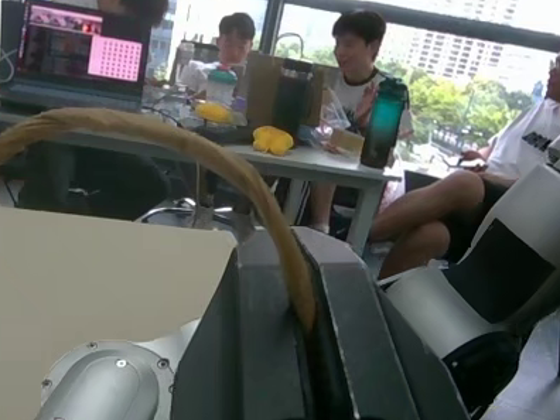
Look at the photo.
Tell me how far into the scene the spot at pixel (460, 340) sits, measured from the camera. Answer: 29.4 centimetres.
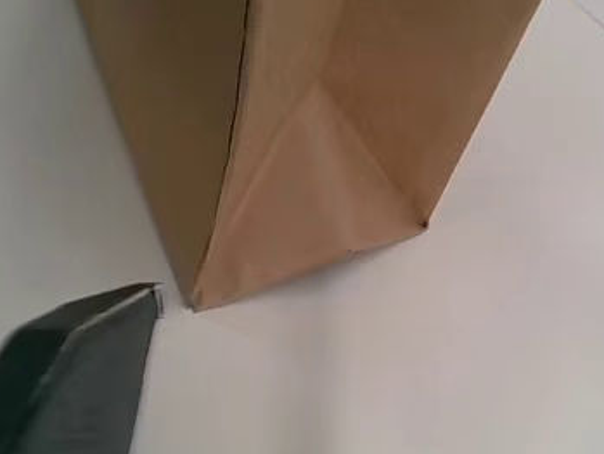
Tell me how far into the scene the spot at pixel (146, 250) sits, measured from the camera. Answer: 22.3 centimetres.
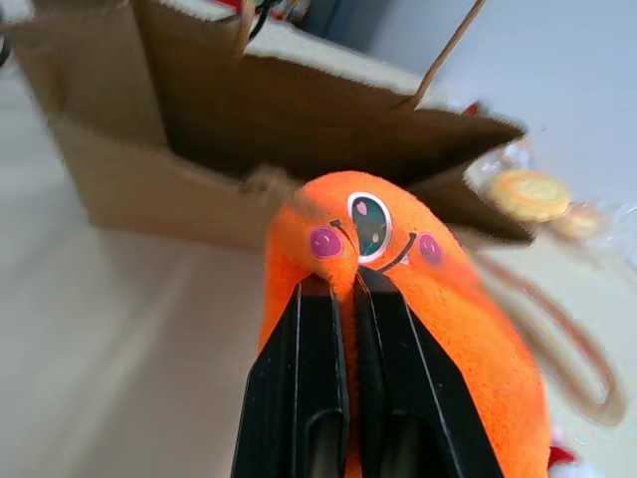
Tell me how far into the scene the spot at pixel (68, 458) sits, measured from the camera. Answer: 15.3 centimetres.
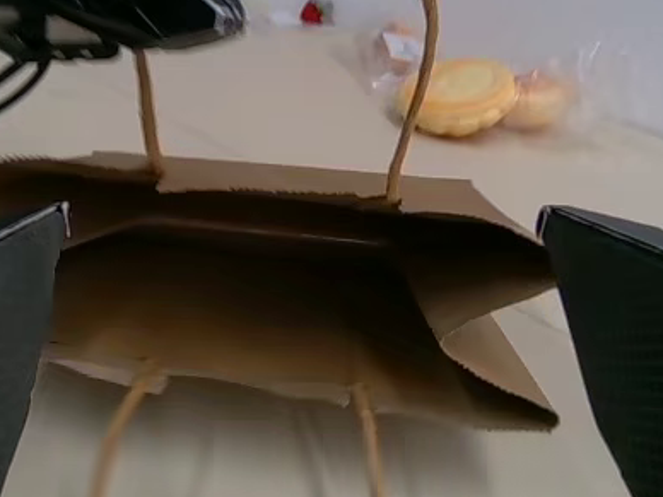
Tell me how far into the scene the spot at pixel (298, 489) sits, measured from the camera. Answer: 23.5 centimetres.
